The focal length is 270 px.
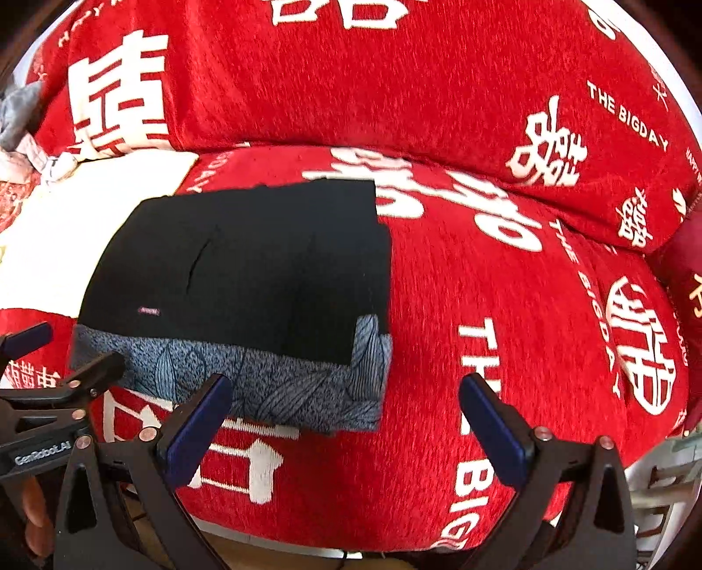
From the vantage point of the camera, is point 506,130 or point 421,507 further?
point 506,130

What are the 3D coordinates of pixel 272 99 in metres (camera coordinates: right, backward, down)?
(-0.112, -0.318, -0.307)

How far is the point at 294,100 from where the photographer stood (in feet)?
1.048

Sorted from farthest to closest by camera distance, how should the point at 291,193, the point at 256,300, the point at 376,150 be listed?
1. the point at 376,150
2. the point at 291,193
3. the point at 256,300

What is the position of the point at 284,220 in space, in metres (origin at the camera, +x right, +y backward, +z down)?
(-0.047, -0.196, -0.061)

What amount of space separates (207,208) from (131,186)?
0.289 metres

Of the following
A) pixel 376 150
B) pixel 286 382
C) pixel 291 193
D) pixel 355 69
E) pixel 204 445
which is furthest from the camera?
pixel 376 150

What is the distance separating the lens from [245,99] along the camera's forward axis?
12.45 inches

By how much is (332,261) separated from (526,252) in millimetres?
289

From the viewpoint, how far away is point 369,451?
0.180 metres

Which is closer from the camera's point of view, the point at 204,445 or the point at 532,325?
the point at 204,445

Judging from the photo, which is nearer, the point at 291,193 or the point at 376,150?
the point at 291,193

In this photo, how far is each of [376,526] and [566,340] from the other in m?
0.279

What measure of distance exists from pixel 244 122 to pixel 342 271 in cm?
36.8

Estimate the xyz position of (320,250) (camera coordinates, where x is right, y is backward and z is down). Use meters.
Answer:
(-0.017, -0.186, -0.035)

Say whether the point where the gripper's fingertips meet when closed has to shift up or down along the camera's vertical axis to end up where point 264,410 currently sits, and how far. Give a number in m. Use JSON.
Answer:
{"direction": "down", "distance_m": 0.024}

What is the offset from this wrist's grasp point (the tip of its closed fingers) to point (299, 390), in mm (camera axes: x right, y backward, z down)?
(-26, -8, 12)

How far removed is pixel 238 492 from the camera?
0.160 m

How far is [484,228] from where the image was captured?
31.7 cm

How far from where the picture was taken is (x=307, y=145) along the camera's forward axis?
0.403 meters

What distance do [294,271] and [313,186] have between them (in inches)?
3.33

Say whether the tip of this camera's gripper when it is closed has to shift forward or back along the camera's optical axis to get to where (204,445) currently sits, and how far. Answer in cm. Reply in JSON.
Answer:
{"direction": "back", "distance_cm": 5.1}

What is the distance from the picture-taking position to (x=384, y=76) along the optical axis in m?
0.282

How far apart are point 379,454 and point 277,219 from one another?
19.6 centimetres

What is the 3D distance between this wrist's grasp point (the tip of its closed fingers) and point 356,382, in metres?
0.019

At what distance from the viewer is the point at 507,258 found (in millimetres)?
292

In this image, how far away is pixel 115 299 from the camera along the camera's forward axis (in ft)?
0.522
